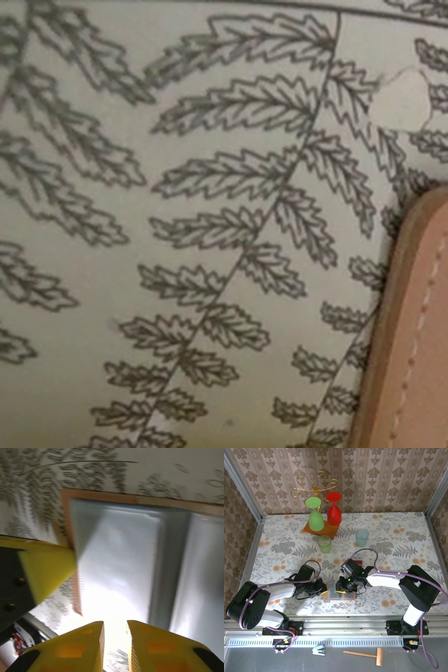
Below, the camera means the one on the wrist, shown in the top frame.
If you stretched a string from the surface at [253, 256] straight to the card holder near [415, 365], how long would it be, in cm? 2.4
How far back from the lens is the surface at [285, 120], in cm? 6.5
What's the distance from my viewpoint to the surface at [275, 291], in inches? 2.7
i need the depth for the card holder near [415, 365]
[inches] 3.1
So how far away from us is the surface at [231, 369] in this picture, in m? 0.070
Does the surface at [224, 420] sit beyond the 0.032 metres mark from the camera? Yes
